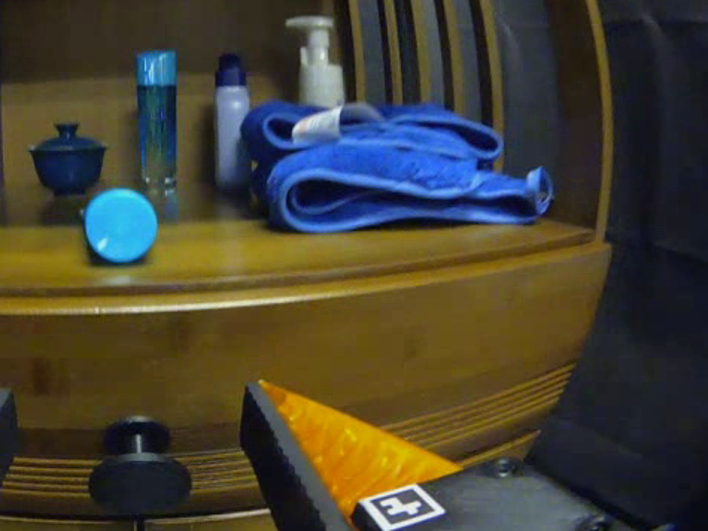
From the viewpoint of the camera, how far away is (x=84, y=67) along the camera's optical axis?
0.399m

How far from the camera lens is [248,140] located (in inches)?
11.83

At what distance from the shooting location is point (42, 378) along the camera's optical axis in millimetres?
150

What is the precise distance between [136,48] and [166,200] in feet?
0.721

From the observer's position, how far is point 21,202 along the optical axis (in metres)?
0.313

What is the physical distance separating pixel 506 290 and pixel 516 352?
0.159 feet

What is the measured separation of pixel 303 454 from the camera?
111mm

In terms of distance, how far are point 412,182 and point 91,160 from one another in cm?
26.2

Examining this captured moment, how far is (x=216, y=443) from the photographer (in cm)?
19.2

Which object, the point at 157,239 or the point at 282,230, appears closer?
the point at 157,239

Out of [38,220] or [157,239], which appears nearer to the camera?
[157,239]

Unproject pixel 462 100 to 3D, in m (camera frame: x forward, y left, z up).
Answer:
(0.376, -0.099, 0.143)

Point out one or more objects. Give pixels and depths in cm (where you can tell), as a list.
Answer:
- small dark lidded cup [67,160]: 33.1 cm
- pump bottle [318,60]: 43.5 cm
- small bottle [233,120]
- tall blue bottle [157,117]: 37.3 cm

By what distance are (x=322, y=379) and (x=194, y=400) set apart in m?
0.054

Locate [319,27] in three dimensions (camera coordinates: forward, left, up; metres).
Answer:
(0.412, 0.014, 0.250)

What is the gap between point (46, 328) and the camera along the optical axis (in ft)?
0.477

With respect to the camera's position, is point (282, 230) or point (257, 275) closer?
point (257, 275)

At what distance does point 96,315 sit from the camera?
15.2 centimetres
